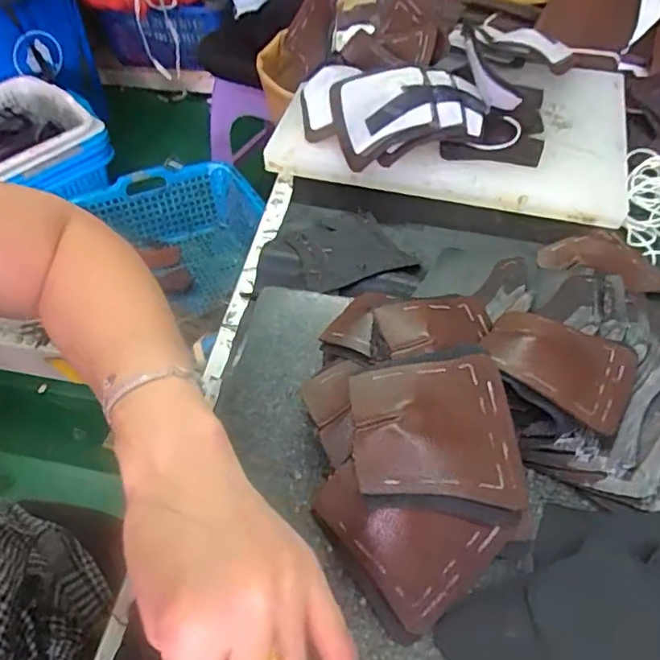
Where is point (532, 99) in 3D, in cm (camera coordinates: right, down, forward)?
(18.5, -21.1, 52.7)

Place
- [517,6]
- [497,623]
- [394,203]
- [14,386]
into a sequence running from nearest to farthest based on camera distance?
[497,623]
[394,203]
[517,6]
[14,386]

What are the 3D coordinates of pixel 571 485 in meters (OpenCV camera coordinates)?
(0.129, 0.083, 0.307)

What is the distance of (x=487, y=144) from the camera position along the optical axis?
1.580 ft

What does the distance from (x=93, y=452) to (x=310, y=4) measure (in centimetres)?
104.8

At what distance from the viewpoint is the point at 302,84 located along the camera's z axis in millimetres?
523

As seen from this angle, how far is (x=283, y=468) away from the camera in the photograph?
0.319m

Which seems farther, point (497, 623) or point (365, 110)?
point (365, 110)

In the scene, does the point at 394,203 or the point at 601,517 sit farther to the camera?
the point at 394,203

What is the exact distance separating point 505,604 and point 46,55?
2.079 m

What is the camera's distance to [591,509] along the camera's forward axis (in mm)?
302

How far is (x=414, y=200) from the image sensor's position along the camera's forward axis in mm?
488

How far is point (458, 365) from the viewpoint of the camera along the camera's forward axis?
303mm

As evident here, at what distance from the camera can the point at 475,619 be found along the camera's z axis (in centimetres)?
26.4

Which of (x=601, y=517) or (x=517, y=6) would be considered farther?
(x=517, y=6)

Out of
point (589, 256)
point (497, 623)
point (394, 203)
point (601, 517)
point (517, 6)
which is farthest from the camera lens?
point (517, 6)

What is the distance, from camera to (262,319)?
39.3 cm

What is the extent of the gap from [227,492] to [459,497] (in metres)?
0.106

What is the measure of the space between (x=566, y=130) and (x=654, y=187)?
88 millimetres

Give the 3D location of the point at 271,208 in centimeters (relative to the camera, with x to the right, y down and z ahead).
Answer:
(-5.0, -10.5, 49.5)

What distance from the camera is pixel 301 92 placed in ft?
1.709

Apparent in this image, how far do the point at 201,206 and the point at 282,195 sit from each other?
0.815 metres

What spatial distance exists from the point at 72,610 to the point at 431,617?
0.241m
